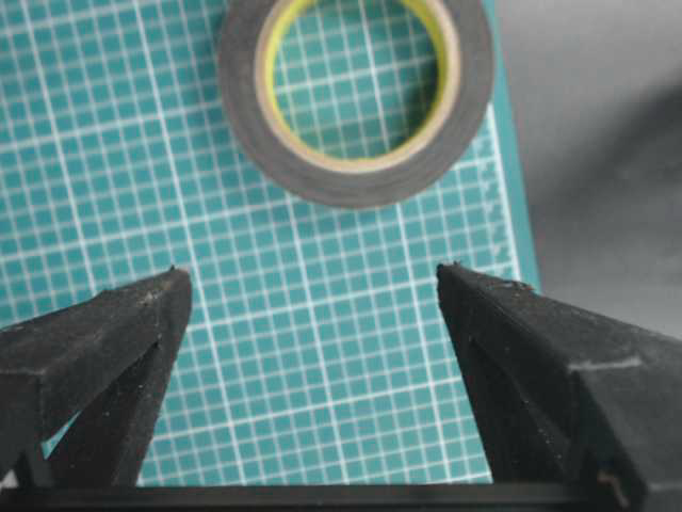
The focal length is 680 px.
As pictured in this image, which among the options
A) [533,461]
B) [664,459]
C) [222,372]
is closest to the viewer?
[664,459]

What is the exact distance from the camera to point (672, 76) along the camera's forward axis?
1.032ft

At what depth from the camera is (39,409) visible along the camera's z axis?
8.1 cm

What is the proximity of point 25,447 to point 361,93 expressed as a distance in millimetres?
260

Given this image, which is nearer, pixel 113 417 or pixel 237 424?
pixel 113 417

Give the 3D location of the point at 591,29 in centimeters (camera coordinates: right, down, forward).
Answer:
(12.2, -10.3, 31.1)

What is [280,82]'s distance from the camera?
12.35 inches

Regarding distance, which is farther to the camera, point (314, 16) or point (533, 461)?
point (314, 16)

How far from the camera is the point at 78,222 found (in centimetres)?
32.2

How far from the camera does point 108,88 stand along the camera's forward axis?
1.032 ft

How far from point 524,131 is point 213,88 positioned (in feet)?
0.482

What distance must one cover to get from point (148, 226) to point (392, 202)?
0.384ft

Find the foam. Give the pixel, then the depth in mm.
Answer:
(357,96), 314 mm

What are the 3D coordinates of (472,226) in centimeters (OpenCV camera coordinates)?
(6.9, -1.2, 32.2)

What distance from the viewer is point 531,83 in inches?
12.40

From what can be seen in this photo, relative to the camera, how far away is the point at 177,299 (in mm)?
146

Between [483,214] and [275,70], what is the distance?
4.65 inches

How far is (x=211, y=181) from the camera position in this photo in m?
0.320
